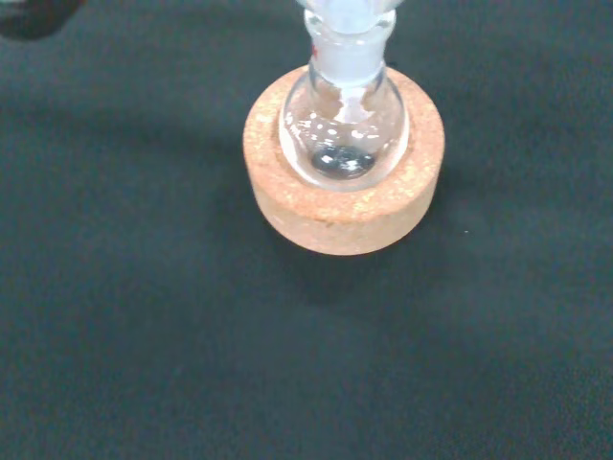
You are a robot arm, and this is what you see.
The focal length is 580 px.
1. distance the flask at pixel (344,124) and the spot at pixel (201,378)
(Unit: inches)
4.2 inches.
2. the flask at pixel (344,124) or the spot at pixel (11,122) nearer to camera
The flask at pixel (344,124).
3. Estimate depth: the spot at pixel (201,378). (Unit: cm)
21.6 centimetres.
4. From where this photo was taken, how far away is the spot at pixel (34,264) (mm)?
240 millimetres.
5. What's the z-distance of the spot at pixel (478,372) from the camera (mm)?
214 millimetres.
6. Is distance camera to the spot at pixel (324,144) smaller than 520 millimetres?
Yes.
